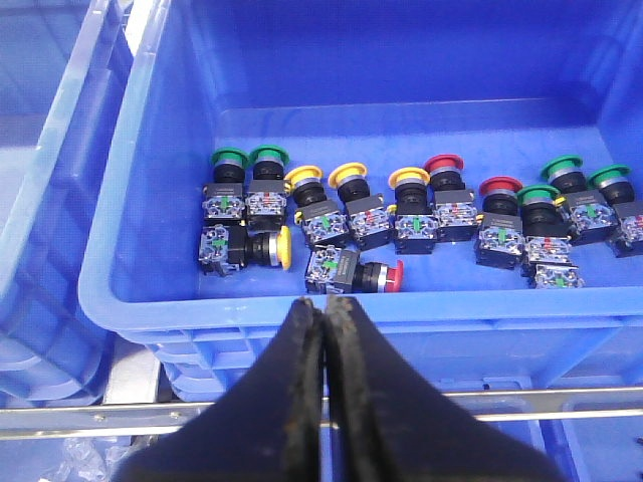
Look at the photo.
Any idea how far point <483, 131> is from the supply crate at <142, 151>? A rough figure will do. About 0.35 meters.
How much further from the camera does point <333, 56> appear to be than point <603, 306>? A rough figure will do. About 0.25 meters.
Find the distance between the supply crate at <142, 151> and the camera. A rough figure will do. About 0.31 meters.
Compared with point <87, 432>, is point <243, 124> closer to the camera? Reply YES or NO. NO.
From where the camera is, is point <149, 305> the more distant one compared to point <35, 141>? Reply YES or NO. NO.
How far does the camera sit from point <483, 131>? A rough figure will do. About 0.52 meters.
